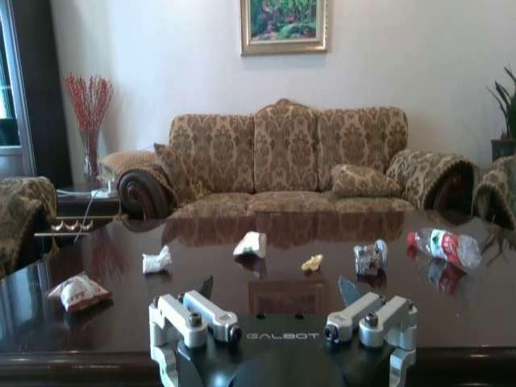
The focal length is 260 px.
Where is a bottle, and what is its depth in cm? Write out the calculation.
Pixel: (459, 250)
Edges: (407, 238), (480, 255)
Size in the image = sqrt((480 - 407)^2 + (255 - 238)^2) = 75 px
Actual size ≈ 21.9 cm
Distance = focal length * actual size / size in the image = 260 * 21.9 / 75 = 75.9 cm
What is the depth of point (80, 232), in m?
1.877
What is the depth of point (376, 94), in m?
2.455
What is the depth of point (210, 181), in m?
2.244
